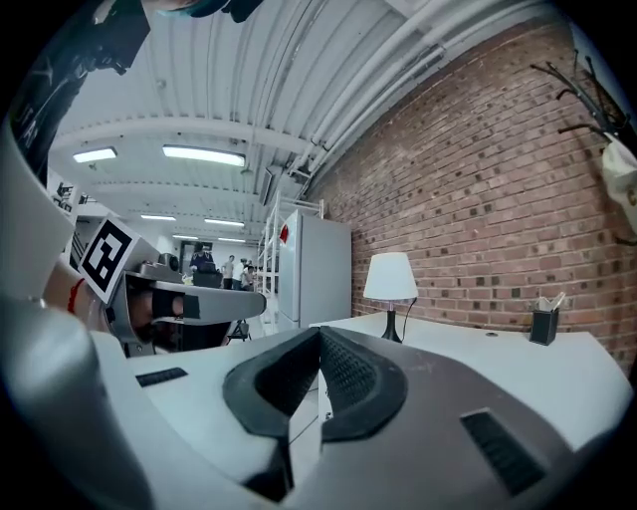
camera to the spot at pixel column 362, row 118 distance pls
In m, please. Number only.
1.134

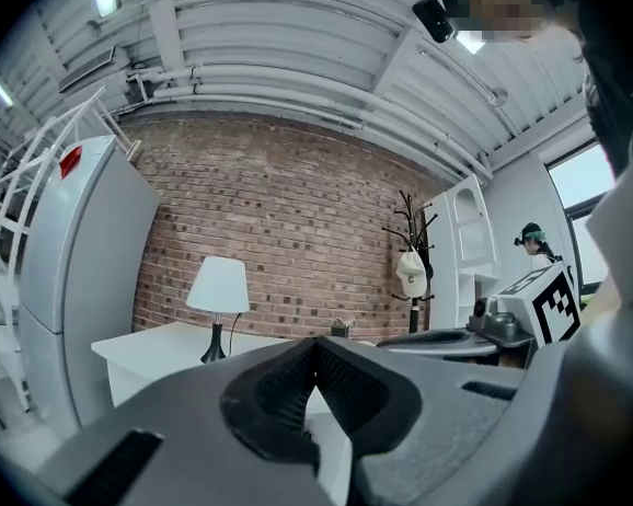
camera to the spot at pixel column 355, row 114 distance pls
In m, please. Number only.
1.192

